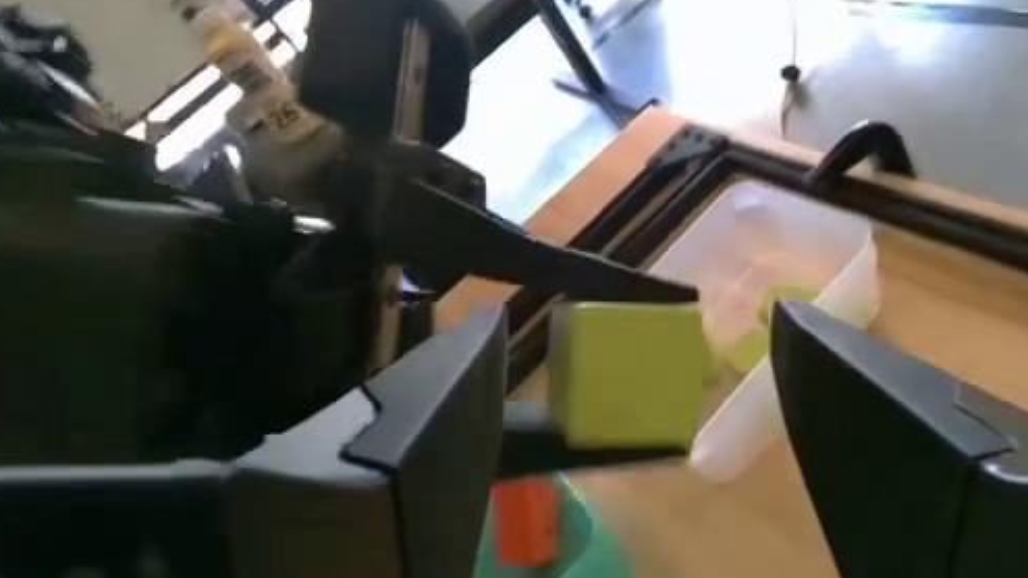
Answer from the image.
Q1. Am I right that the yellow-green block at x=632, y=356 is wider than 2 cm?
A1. Yes

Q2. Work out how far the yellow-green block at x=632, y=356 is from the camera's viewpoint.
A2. Around 15.3 cm.

